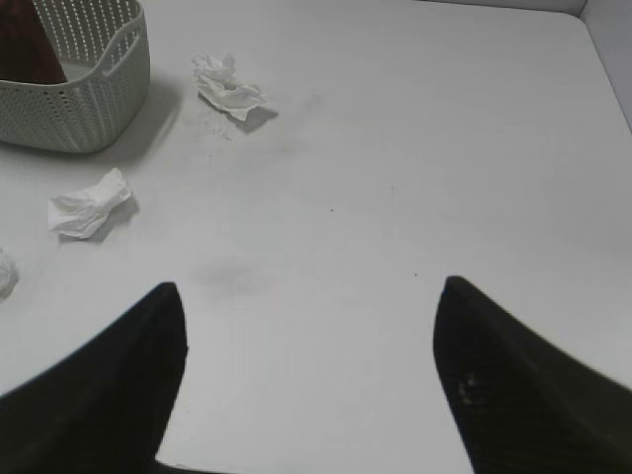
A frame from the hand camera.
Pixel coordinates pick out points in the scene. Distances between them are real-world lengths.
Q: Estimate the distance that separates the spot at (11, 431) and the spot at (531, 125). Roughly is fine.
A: Roughly 0.52 meters
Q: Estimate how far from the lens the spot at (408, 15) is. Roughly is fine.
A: Roughly 0.64 meters
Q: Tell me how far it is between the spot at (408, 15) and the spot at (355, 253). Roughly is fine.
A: Roughly 0.39 meters
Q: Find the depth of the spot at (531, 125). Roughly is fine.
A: Roughly 0.50 meters
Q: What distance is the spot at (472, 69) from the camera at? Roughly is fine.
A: Roughly 0.56 meters
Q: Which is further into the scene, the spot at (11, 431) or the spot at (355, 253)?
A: The spot at (355, 253)
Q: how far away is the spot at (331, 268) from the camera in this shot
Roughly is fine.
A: Roughly 0.39 meters
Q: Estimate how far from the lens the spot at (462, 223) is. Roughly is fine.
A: Roughly 0.42 meters
